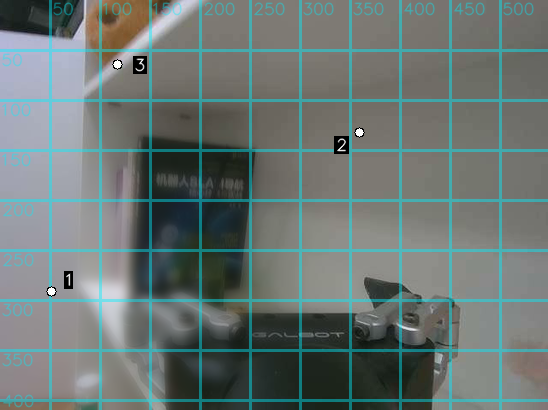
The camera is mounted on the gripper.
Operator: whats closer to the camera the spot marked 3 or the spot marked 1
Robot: the spot marked 3
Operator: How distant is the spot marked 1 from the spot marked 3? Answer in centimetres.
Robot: ~184.2 cm
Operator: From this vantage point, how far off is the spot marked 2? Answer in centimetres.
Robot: ~42.0 cm
